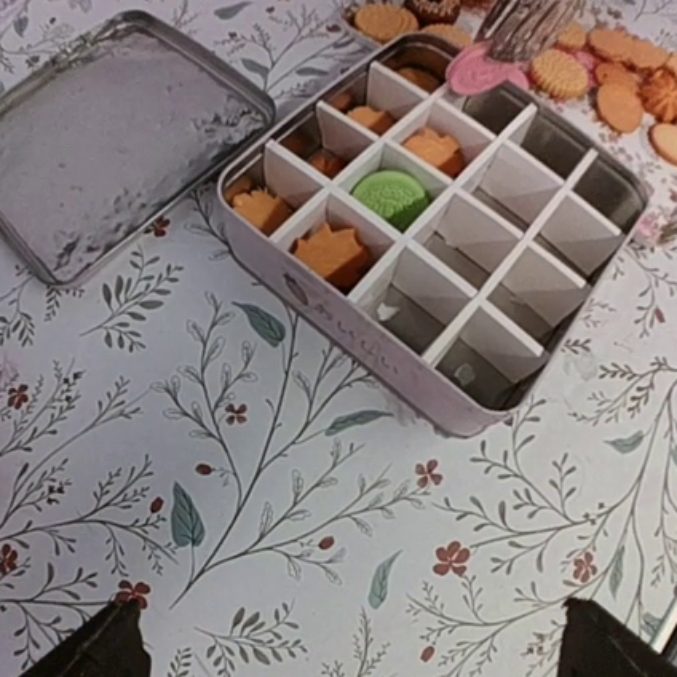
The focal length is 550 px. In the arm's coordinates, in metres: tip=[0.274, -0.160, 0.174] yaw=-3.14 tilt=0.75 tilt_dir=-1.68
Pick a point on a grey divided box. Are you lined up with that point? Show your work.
Grey divided box: pixel (468, 299)
Where the gripper would land if lowered straight down: (320, 566)
Gap right in the picture ≈ 0.066 m
Gap up in the picture ≈ 0.123 m
Picture right, in the arm's axes = (cos(yaw), sin(yaw)) = (cos(-3.14), sin(-3.14)) = (-1.000, -0.002)
Picture up, in the arm's axes = (-sin(yaw), cos(yaw)) = (0.002, -1.000)
Move = gap right * picture right + gap up * picture up = 0.066 * (-1.000, -0.002) + 0.123 * (0.002, -1.000) = (-0.066, -0.123) m
Target = tip + move = (0.274, -0.160) + (-0.066, -0.123) = (0.208, -0.283) m
Length of the move = sqrt((-0.066)^2 + (-0.123)^2) = 0.140 m
Lined up (within 0.02 m)? 0.140 >= 0.02, so no
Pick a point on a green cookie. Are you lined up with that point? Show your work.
Green cookie: pixel (390, 192)
Where the gripper would land if lowered straight down: (320, 566)
Gap right in the picture ≈ 0.033 m
Gap up in the picture ≈ 0.188 m
Picture right, in the arm's axes = (cos(yaw), sin(yaw)) = (cos(-3.14), sin(-3.14)) = (-1.000, -0.002)
Picture up, in the arm's axes = (-sin(yaw), cos(yaw)) = (0.002, -1.000)
Move = gap right * picture right + gap up * picture up = 0.033 * (-1.000, -0.002) + 0.188 * (0.002, -1.000) = (-0.033, -0.188) m
Target = tip + move = (0.274, -0.160) + (-0.033, -0.188) = (0.241, -0.348) m
Length of the move = sqrt((-0.033)^2 + (-0.188)^2) = 0.191 m
Lined up (within 0.02 m)? 0.191 >= 0.02, so no
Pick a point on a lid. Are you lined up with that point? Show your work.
Lid: pixel (77, 158)
Where the gripper would land if lowered straight down: (320, 566)
Gap right in the picture ≈ -0.164 m
Gap up in the picture ≈ 0.238 m
Picture right, in the arm's axes = (cos(yaw), sin(yaw)) = (cos(-3.14), sin(-3.14)) = (-1.000, -0.002)
Picture up, in the arm's axes = (-sin(yaw), cos(yaw)) = (0.002, -1.000)
Move = gap right * picture right + gap up * picture up = -0.164 * (-1.000, -0.002) + 0.238 * (0.002, -1.000) = (0.164, -0.238) m
Target = tip + move = (0.274, -0.160) + (0.164, -0.238) = (0.438, -0.398) m
Length of the move = sqrt(0.164^2 + (-0.238)^2) = 0.289 m
Lined up (within 0.02 m)? 0.289 >= 0.02, so no
